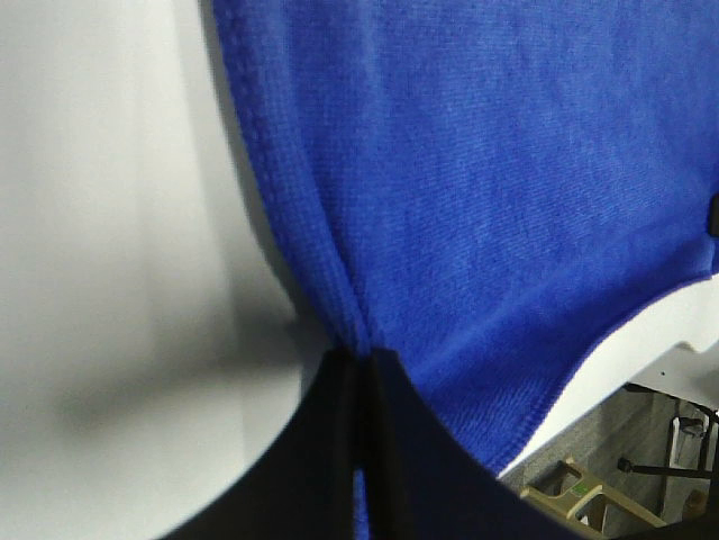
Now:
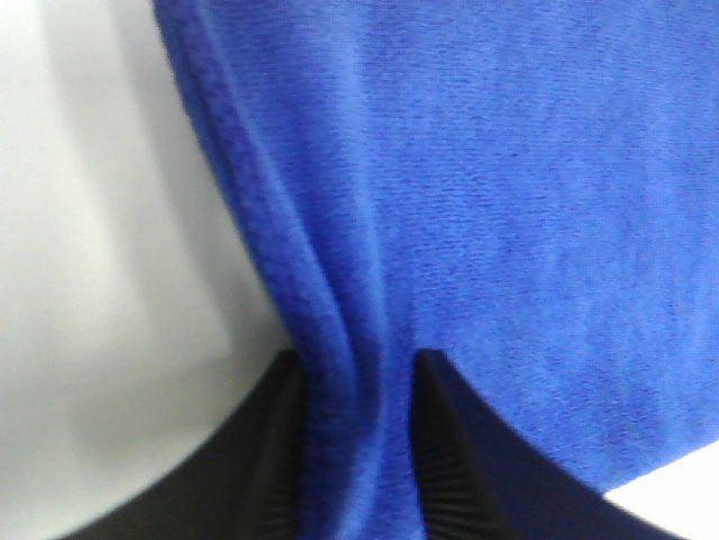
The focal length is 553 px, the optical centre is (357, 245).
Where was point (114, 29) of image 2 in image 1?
out of view
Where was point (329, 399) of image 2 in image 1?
moved
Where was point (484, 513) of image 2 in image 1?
on the gripper
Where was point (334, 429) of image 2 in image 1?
moved
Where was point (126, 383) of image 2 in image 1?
out of view
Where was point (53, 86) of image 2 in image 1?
out of view
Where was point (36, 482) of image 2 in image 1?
out of view
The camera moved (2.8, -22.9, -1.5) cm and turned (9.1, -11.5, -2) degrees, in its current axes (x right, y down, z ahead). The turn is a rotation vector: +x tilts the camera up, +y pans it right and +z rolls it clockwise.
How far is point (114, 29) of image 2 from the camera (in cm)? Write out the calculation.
Same point in image 1: out of view, so can't triangulate
Estimated depth ≈ 10.0 cm
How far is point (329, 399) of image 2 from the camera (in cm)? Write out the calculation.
Same point in image 1: it moved, so can't triangulate
Estimated depth ≈ 11.2 cm
